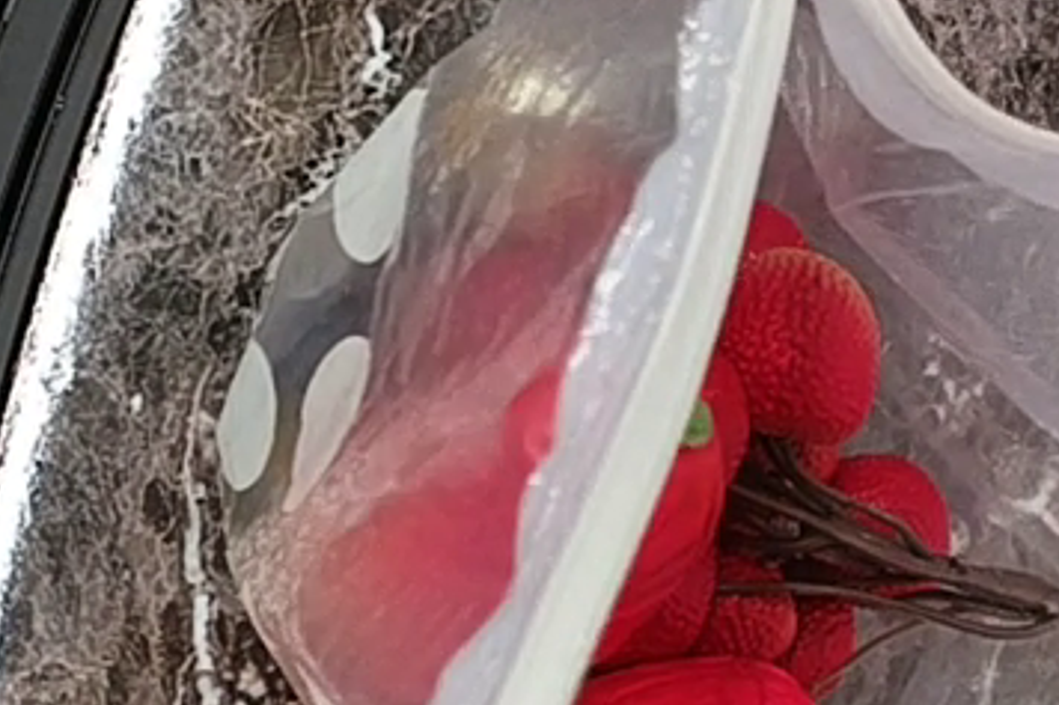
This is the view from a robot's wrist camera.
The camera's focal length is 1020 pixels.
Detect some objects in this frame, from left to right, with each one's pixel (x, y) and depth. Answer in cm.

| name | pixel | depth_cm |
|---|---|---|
| red artificial berry | [673, 629] | 18.0 |
| red artificial berry | [736, 438] | 18.0 |
| red artificial berry | [751, 629] | 19.9 |
| red artificial berry | [801, 337] | 18.9 |
| red artificial berry | [819, 462] | 20.1 |
| red artificial berry | [825, 646] | 22.0 |
| red artificial berry | [899, 489] | 21.4 |

